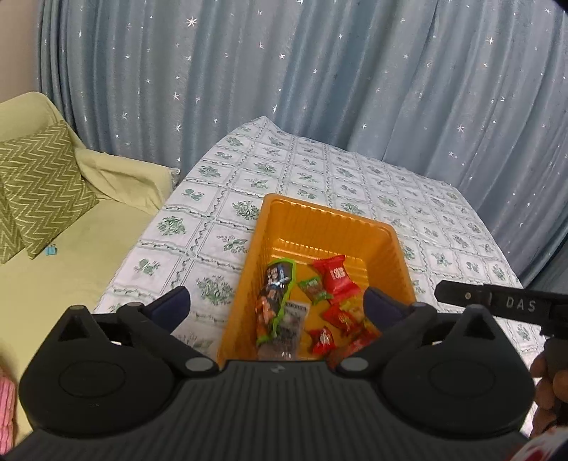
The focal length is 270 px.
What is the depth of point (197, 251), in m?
0.369
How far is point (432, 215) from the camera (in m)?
0.611
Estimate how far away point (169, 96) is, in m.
0.793
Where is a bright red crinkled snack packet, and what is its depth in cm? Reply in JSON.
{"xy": [338, 284], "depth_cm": 34.5}
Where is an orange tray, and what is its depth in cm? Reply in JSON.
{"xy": [300, 231], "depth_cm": 41.5}
